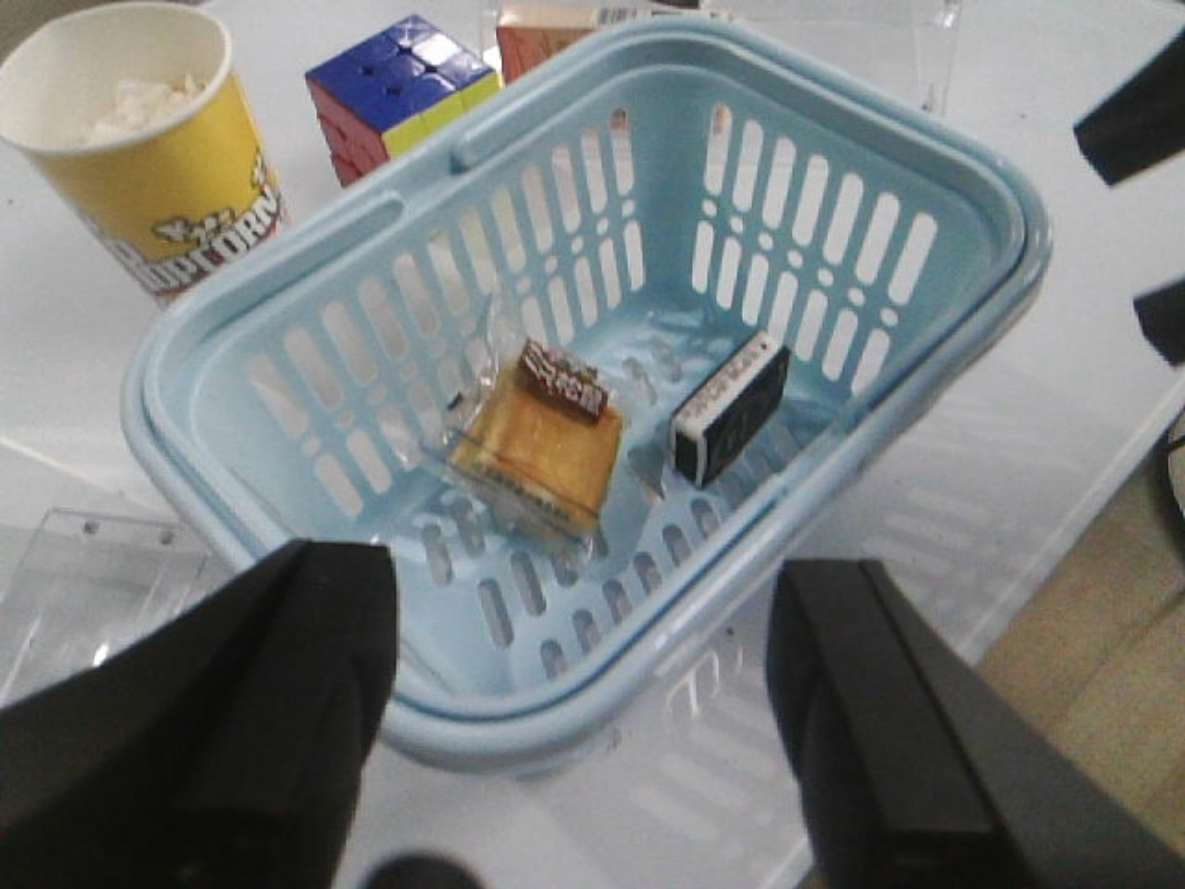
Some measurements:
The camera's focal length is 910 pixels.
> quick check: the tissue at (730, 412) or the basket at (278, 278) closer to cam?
basket
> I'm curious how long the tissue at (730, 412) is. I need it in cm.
8.6
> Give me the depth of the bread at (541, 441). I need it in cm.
44.3
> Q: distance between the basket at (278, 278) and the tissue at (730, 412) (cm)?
21.9
